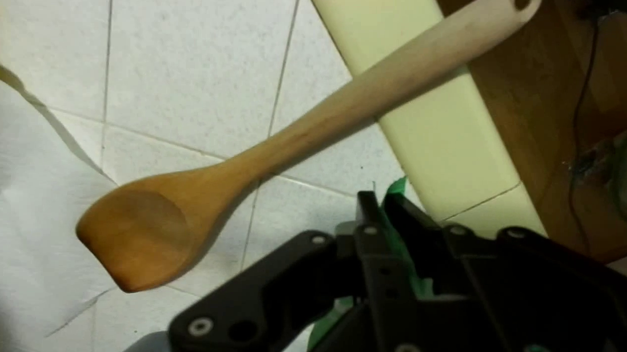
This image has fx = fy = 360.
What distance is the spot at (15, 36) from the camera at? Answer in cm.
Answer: 22.6 cm, roughly.
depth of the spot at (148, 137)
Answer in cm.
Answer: The spot at (148, 137) sits about 23.5 cm away.
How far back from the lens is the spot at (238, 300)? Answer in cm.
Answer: It's about 9.2 cm away.
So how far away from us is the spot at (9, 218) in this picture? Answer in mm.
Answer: Estimated at 265 mm.
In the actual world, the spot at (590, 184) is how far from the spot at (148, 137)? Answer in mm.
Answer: 1202 mm
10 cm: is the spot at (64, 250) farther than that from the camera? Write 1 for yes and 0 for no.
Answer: 1
